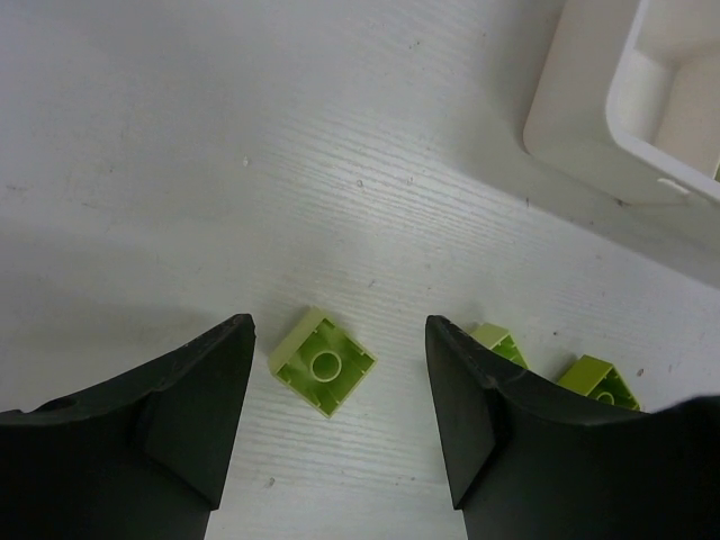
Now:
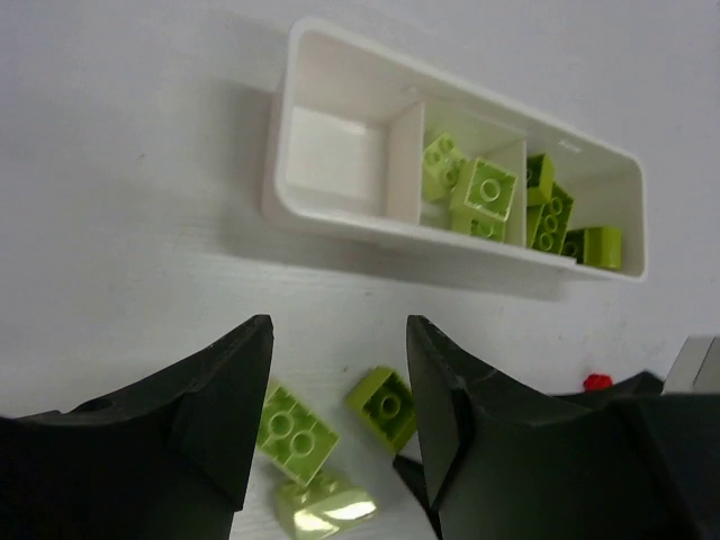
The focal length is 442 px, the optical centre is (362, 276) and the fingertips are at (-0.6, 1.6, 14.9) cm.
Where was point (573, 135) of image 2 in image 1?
out of view
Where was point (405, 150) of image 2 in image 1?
[714, 94]
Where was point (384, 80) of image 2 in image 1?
out of view
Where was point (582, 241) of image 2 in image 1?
out of view
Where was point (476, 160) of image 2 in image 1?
out of view
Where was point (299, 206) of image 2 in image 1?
[619, 133]
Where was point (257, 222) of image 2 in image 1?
[510, 146]
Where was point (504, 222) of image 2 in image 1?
out of view
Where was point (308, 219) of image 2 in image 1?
[621, 153]
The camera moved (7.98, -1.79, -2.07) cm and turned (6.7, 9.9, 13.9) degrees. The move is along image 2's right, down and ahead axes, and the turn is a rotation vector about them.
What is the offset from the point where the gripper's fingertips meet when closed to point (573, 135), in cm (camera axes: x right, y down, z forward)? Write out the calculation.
In image 1: out of view, so can't triangulate
Estimated depth ≈ 29.6 cm
Right of the camera ≈ 14.3 cm
Down from the camera ≈ -9.5 cm
Offset = (right, down, depth) - fingertips = (14.3, -9.5, 29.6) - (-0.6, 1.6, 14.9) = (14.9, -11.1, 14.7) cm
Between the fingers? no
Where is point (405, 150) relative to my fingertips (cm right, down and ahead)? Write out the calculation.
In image 1: (714, 94)
Lens distortion: small
Without the rotation = (714, 94) rotated by (-6.7, -9.9, -13.9) degrees = (553, 108)
Parallax in x = 553 - 405 = 148 px
Pixels from centre = 553 - 362 = 191 px
Depth = (focal length * move right - pixels from centre * move ahead) / parallax = (442 * 7.98 - 191 * (-2.07)) / 148 = (3527.16 - (-395.37)) / 148 = 3922.53 / 148 = 26.5 cm
Right of the camera = (x - centre x) * depth / focal length = (405 - 362) * 26.5 / 442 = 2.6 cm
Down from the camera = (y - centre y) * depth / focal length = (150 - 276) * 26.5 / 442 = -7.6 cm
Offset = (right, down, depth) - fingertips = (2.6, -7.6, 26.5) - (-0.6, 1.6, 14.9) = (3.2, -9.2, 11.6) cm
Between the fingers? no
